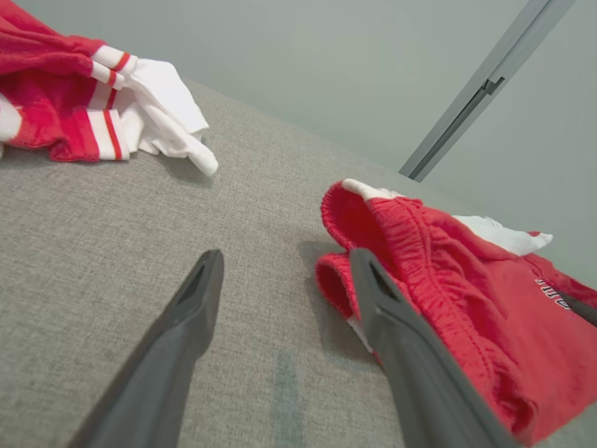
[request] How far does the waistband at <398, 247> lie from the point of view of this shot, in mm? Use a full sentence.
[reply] Along the camera's viewing axis, the waistband at <398, 247> is 151 mm out.
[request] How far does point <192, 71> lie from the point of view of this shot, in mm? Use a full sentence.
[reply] Along the camera's viewing axis, point <192, 71> is 590 mm out.
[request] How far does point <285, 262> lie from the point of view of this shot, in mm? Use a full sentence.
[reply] Along the camera's viewing axis, point <285, 262> is 183 mm out.
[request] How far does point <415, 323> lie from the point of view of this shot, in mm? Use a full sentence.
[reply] Along the camera's viewing axis, point <415, 323> is 73 mm out.
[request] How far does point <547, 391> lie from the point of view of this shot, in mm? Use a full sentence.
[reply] Along the camera's viewing axis, point <547, 391> is 166 mm out.
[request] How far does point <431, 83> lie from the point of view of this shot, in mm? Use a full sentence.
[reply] Along the camera's viewing axis, point <431, 83> is 597 mm out.
